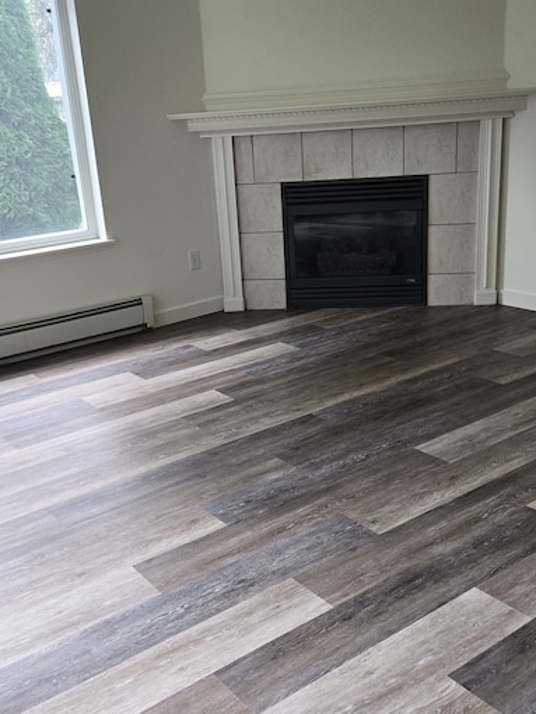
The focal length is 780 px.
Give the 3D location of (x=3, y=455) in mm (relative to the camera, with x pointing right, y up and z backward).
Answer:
(-1066, -398, -3100)

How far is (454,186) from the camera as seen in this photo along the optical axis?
4.65 metres

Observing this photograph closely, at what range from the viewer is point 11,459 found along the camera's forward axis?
3057 millimetres

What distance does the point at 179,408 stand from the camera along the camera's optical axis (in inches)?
137

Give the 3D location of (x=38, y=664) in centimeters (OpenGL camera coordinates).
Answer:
(-58, -77, -192)

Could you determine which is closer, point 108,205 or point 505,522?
point 505,522

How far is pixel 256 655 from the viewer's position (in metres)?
1.90

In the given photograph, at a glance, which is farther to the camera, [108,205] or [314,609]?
[108,205]

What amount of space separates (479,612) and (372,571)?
319 mm

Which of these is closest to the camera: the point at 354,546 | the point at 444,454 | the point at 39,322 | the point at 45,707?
the point at 45,707

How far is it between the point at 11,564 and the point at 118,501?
1.46ft

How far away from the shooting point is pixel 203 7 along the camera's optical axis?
4.55 metres

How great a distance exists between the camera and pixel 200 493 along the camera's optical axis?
2710mm

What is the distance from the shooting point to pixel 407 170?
464 cm

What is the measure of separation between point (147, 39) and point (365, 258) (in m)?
1.81

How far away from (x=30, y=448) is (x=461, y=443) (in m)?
1.72

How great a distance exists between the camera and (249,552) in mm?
2329

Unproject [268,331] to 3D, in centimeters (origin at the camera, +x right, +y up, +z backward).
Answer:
(0, 15, -454)

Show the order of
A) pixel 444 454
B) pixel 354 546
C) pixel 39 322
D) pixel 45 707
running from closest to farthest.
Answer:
pixel 45 707 → pixel 354 546 → pixel 444 454 → pixel 39 322

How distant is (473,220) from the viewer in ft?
15.4

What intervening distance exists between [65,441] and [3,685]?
4.69 feet

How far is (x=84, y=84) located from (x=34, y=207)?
2.36ft

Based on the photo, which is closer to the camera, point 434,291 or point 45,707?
point 45,707
